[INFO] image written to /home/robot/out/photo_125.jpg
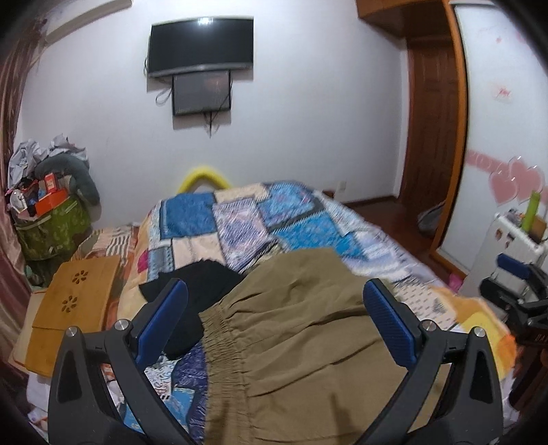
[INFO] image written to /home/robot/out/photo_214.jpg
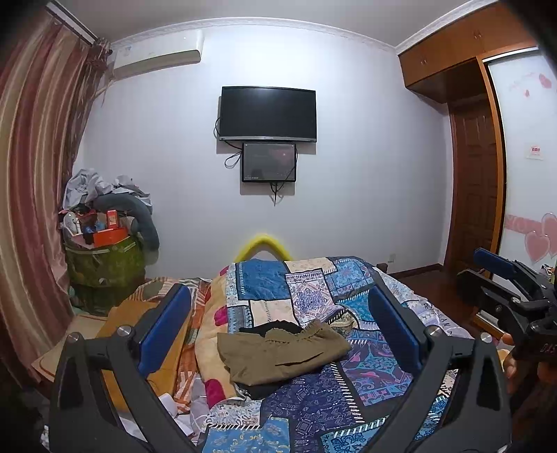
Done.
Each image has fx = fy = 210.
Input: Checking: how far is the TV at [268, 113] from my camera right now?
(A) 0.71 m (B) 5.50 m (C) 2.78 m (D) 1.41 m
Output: (D) 1.41 m
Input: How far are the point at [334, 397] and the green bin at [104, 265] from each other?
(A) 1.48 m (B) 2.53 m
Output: (A) 1.48 m
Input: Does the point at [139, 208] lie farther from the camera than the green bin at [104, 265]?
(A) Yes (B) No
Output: (A) Yes
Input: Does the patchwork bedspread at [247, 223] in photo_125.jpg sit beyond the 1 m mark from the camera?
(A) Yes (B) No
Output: (B) No
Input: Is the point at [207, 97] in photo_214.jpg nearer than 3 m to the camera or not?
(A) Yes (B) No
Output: (A) Yes
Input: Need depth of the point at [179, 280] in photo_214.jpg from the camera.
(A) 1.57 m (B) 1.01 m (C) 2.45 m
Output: (B) 1.01 m
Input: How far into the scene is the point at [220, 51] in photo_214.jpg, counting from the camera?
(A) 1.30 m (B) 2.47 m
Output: (A) 1.30 m
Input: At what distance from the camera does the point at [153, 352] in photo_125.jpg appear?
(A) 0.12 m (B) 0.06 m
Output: (B) 0.06 m
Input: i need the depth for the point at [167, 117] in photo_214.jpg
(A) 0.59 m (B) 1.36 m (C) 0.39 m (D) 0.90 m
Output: (B) 1.36 m
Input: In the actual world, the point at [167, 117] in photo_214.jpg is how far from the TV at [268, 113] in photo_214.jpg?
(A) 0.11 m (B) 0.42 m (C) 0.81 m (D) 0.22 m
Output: (C) 0.81 m
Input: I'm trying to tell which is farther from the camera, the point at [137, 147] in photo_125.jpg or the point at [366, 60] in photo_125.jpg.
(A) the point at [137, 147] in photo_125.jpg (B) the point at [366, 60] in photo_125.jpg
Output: (B) the point at [366, 60] in photo_125.jpg
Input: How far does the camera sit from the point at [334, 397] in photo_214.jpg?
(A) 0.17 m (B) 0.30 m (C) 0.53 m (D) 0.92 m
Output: (B) 0.30 m
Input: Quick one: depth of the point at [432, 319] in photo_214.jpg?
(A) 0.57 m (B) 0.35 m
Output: (A) 0.57 m
